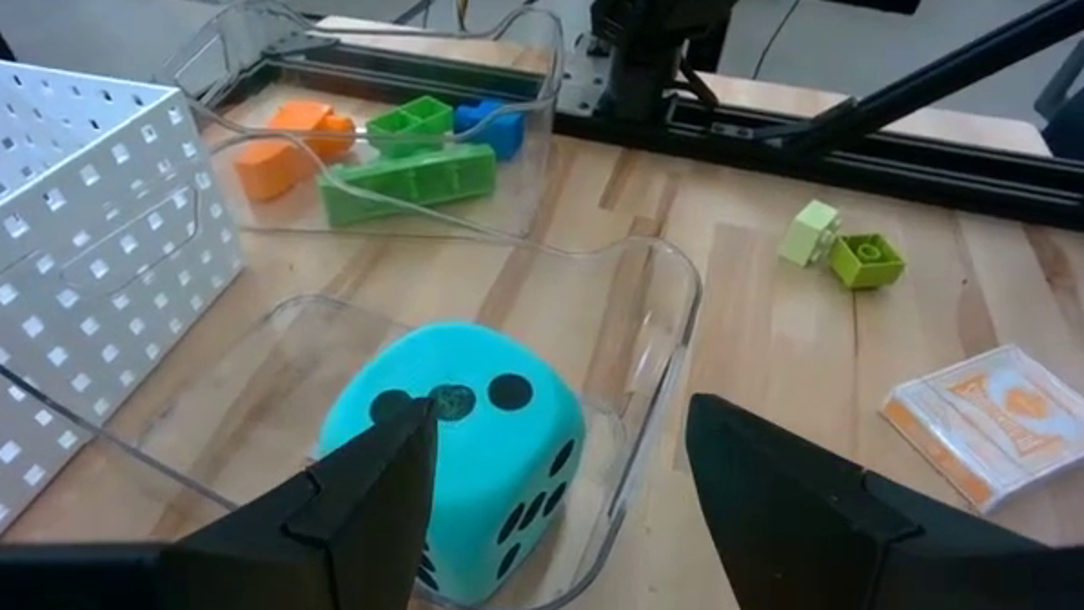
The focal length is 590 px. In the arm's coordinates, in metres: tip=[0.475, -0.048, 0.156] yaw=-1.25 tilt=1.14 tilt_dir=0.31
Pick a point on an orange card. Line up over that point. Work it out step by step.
Orange card: at (999, 411)
Where the gripper would land: below the image
Offset right in the image ≈ 0.241 m
Offset up in the image ≈ 0.113 m
Image right, in the arm's axes = (cos(yaw), sin(yaw)) = (cos(-1.25), sin(-1.25)) = (0.315, -0.949)
Image up, in the arm's axes = (-sin(yaw), cos(yaw)) = (0.949, 0.315)
Move = offset right × image right + offset up × image up = 0.241 × (0.315, -0.949) + 0.113 × (0.949, 0.315) = (0.183, -0.193) m
New position = tip + move = (0.475, -0.048) + (0.183, -0.193) = (0.658, -0.241) m
Length of the move = √(0.183² + (-0.193)²) = 0.266 m
Already lined up (within 0.02 m)? 0.266 ≥ 0.02, so no
